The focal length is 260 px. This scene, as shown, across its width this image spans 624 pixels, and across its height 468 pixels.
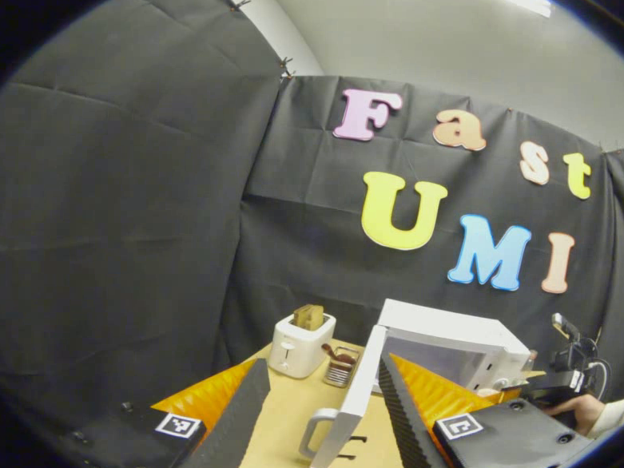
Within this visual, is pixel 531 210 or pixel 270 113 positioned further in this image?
pixel 270 113

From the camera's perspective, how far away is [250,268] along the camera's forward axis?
107.4 cm

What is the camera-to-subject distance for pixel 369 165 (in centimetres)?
102.6

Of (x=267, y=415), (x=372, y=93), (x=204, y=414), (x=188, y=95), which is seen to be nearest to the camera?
(x=204, y=414)

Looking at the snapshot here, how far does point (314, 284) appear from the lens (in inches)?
39.94

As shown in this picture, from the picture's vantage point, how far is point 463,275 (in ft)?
2.948

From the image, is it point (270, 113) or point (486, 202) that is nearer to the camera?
point (486, 202)

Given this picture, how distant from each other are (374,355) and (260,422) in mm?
320

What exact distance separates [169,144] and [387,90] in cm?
106.0

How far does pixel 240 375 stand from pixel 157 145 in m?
0.786

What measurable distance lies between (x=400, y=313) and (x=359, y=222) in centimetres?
46.2

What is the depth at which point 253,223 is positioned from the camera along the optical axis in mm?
1098

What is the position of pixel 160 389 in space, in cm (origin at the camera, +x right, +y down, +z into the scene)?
(-58.3, 64.3, 64.7)

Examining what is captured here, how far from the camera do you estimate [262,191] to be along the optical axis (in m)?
1.094

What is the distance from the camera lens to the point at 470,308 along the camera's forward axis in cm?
87.7

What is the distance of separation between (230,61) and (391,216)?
1.013 metres

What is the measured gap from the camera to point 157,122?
0.604 meters

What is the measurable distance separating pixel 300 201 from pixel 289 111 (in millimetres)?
565

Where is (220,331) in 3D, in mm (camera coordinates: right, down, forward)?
(-426, 504, 1039)

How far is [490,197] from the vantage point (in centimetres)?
89.1

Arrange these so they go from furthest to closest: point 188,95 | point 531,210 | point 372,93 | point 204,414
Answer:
1. point 372,93
2. point 531,210
3. point 188,95
4. point 204,414

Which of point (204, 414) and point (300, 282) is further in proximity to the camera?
point (300, 282)

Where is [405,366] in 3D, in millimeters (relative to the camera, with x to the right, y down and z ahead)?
(52, 85, 118)
